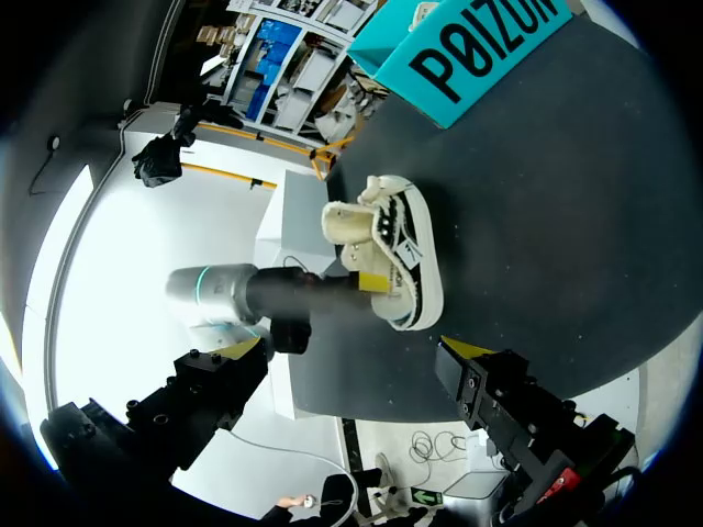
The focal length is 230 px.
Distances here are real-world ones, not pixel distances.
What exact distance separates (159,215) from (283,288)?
1927mm

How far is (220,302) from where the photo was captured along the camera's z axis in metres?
0.286

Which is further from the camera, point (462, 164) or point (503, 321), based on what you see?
point (462, 164)

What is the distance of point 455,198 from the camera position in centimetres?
29.8

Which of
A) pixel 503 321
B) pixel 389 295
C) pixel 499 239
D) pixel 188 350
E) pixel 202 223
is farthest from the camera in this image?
pixel 202 223

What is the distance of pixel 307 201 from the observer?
614 millimetres

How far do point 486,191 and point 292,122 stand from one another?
7.784 ft

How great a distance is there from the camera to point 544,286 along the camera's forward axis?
0.179 m

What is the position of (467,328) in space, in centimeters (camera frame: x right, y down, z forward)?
(14.1, 8.3, 25.3)

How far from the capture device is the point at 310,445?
131.8 centimetres

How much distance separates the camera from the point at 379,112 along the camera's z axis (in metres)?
0.510

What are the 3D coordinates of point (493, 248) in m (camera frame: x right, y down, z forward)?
(0.167, -0.015, 0.240)

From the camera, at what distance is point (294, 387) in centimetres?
68.7

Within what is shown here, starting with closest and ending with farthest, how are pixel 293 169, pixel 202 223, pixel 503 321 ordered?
pixel 503 321 < pixel 202 223 < pixel 293 169

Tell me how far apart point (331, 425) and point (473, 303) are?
5.813ft

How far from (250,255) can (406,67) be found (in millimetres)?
1783

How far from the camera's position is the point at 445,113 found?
290mm

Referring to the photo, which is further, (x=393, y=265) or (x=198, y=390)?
(x=393, y=265)

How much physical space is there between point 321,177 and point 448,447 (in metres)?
2.452

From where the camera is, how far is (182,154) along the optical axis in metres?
1.661

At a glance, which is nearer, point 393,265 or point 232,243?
point 393,265

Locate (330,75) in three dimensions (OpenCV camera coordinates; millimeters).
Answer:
(-209, -1693, 1605)

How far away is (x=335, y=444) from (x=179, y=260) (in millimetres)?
1863
